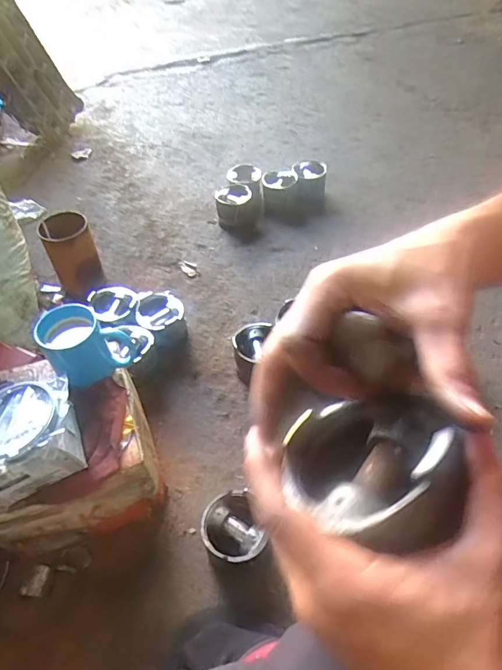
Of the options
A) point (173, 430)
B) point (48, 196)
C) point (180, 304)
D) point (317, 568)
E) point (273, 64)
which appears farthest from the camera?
point (273, 64)

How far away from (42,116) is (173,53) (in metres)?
1.050

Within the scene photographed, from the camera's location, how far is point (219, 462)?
0.752 meters

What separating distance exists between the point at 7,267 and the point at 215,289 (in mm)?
428

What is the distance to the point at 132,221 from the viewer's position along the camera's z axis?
1217 millimetres

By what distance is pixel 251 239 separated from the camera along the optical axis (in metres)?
1.150

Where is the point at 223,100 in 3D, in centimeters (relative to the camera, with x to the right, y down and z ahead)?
(-10.6, -91.3, 175.4)

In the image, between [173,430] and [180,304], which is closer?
[173,430]

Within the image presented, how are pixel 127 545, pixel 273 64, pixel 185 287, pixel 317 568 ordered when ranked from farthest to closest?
pixel 273 64 → pixel 185 287 → pixel 127 545 → pixel 317 568

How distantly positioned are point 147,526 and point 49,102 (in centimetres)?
137.0

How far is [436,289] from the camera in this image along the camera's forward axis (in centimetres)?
22.9

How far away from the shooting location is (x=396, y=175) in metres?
1.343

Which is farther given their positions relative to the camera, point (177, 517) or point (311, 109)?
point (311, 109)

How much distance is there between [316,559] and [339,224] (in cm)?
108.5

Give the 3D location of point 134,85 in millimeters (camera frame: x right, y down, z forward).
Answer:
(-474, -1011, 1828)

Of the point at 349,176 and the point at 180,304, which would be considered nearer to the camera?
the point at 180,304

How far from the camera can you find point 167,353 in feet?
2.851

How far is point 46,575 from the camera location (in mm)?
617

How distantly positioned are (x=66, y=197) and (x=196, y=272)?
1.654 feet

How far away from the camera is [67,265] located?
0.944m

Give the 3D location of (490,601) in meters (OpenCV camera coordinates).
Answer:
(0.097, 0.108, 0.182)

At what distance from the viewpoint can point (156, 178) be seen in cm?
136.4

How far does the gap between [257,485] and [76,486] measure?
1.380ft
